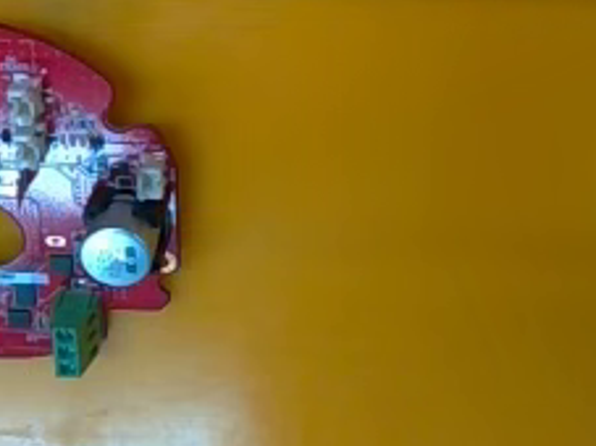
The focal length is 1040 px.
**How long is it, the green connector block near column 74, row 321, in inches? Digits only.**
0.8

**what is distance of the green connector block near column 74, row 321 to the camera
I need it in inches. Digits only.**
9.5

